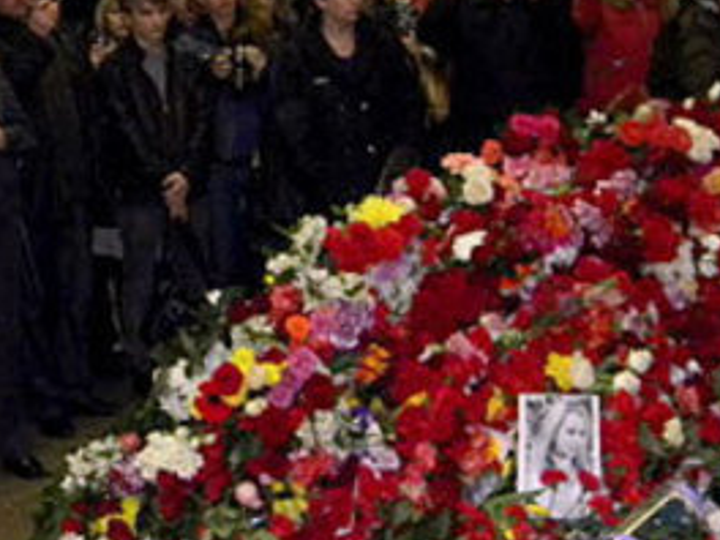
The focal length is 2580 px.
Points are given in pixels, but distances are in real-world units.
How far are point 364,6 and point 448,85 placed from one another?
69 cm

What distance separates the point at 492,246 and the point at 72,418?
148 inches

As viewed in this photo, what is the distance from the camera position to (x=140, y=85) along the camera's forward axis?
9010mm

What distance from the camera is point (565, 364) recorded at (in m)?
4.94

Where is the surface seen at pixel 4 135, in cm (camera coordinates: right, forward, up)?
(-109, 787, 41)

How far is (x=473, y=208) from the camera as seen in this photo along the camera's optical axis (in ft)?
18.9

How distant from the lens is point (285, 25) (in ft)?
34.6

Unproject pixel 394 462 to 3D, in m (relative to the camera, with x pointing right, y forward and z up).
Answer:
(0.07, 5.07, -0.38)

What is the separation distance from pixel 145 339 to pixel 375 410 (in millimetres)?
4051

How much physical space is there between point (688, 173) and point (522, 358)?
91 centimetres

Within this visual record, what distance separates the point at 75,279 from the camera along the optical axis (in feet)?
29.4

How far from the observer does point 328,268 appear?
18.9 ft

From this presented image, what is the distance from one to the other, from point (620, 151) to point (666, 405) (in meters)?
1.08

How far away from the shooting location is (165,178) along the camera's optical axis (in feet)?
29.7

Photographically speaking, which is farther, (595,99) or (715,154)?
(595,99)

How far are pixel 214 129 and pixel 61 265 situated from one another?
0.79 metres

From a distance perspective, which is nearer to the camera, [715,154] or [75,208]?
[715,154]

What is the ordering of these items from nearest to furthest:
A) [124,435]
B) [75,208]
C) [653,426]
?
[653,426], [124,435], [75,208]

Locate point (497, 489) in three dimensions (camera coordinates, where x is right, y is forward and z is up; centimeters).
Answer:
(26, 488, -41)

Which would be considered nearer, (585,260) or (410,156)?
(585,260)

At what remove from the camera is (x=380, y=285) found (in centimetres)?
558

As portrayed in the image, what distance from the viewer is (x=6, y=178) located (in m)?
7.93

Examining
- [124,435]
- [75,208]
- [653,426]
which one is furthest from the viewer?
[75,208]
